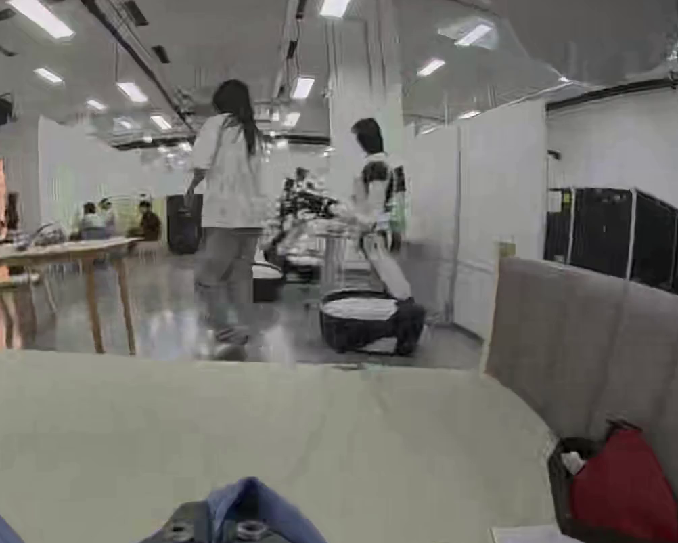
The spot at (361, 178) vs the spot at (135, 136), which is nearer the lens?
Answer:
The spot at (361, 178).
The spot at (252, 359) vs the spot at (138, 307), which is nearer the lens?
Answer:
The spot at (252, 359).
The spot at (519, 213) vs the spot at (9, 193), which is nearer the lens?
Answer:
The spot at (519, 213).
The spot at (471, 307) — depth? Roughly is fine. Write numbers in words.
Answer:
Three hundred fourteen centimetres.
